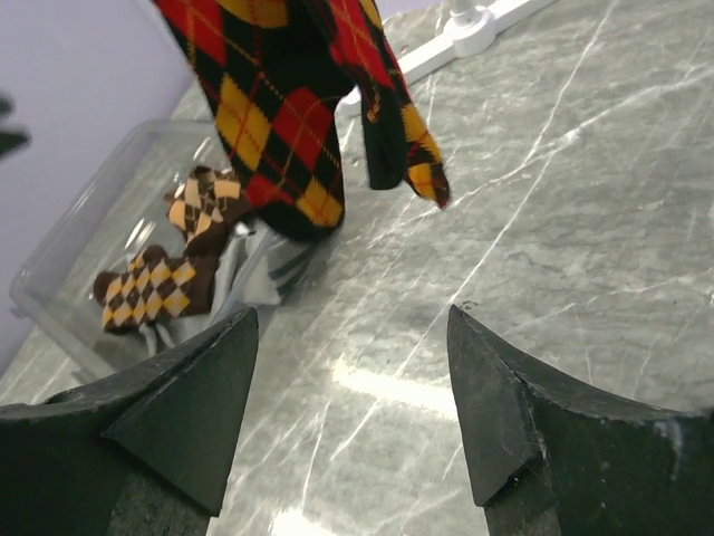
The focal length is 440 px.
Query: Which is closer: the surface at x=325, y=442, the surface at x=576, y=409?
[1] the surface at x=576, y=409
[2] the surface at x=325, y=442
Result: [1] the surface at x=576, y=409
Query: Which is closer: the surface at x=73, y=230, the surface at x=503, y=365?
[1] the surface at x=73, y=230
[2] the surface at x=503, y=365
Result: [2] the surface at x=503, y=365
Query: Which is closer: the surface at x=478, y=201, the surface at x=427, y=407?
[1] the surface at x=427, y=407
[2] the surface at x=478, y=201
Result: [1] the surface at x=427, y=407
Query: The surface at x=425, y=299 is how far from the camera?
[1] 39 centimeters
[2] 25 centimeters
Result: [1] 39 centimeters
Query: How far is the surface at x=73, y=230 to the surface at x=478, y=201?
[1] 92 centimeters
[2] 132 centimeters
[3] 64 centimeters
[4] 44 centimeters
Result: [3] 64 centimeters
